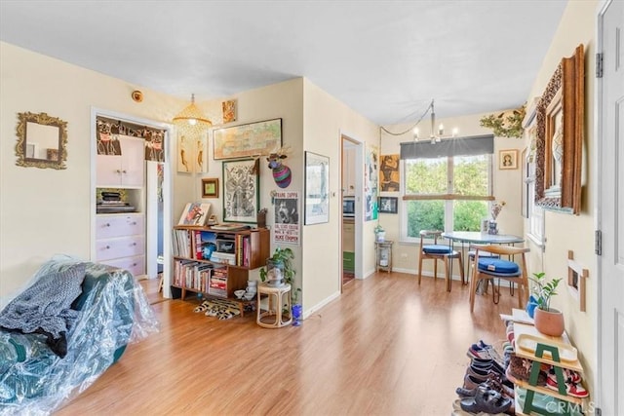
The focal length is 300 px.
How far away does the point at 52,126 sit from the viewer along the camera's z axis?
265 centimetres

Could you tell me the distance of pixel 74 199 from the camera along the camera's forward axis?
111 inches

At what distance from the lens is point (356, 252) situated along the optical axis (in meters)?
4.69

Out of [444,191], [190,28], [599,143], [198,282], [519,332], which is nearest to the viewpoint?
[599,143]

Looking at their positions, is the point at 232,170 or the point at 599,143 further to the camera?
the point at 232,170

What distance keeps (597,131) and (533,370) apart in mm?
1163

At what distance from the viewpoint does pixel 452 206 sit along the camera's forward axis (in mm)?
4641

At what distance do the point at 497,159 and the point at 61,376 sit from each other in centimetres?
514

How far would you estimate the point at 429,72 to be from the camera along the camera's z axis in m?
2.97

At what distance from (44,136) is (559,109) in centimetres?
391

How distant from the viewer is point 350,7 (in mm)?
1970

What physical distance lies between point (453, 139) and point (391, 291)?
2498 mm

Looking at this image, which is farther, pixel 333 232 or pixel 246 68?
pixel 333 232

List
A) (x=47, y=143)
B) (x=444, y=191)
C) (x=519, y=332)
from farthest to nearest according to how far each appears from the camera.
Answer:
(x=444, y=191), (x=47, y=143), (x=519, y=332)

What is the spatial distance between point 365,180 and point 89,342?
12.3 ft

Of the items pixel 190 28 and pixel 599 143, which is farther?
pixel 190 28

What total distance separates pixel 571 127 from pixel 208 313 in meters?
3.37

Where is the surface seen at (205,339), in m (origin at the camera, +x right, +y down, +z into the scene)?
(-0.95, 1.17, 2.67)

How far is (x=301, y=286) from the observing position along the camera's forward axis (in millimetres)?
3121

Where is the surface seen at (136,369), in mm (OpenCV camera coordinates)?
(-1281, 1185, 2189)

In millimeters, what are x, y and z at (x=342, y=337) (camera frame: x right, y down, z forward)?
(277, 1170, 2699)

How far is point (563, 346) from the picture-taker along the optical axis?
4.91 feet

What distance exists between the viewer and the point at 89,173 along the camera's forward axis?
2924 mm
